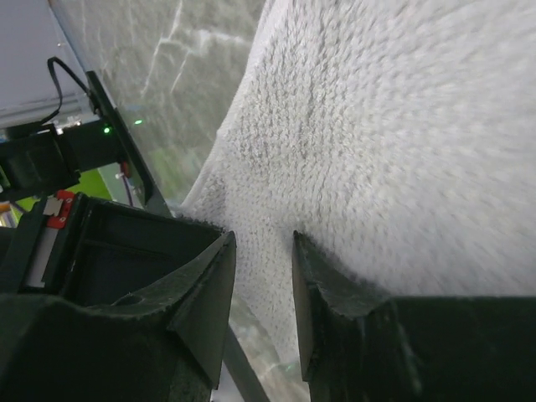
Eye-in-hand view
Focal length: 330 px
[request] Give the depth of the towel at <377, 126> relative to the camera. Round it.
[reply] 0.10 meters
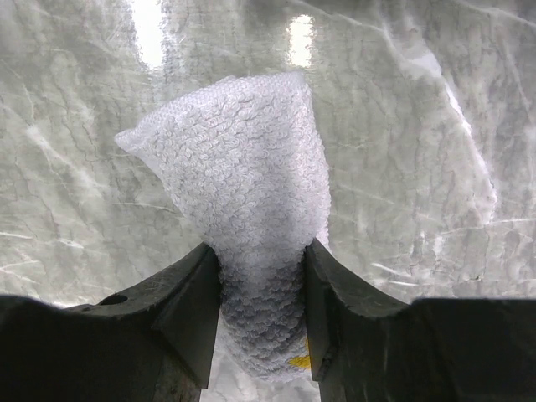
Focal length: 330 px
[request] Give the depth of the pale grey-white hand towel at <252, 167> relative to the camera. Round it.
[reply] 0.12 meters
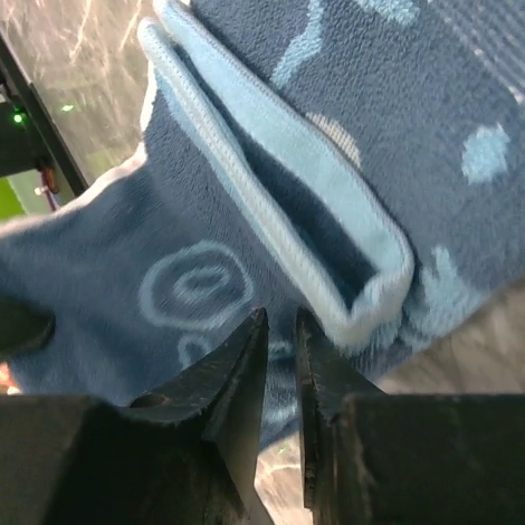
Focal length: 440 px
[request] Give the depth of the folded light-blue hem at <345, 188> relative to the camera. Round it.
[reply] 0.11 meters
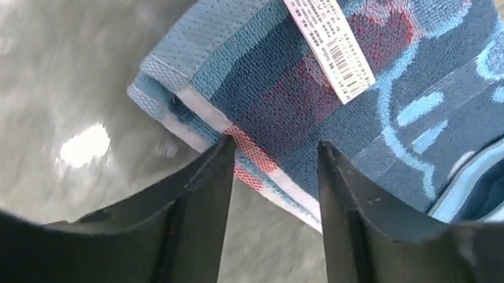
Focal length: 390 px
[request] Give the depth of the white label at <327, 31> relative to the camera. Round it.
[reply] 0.13 meters
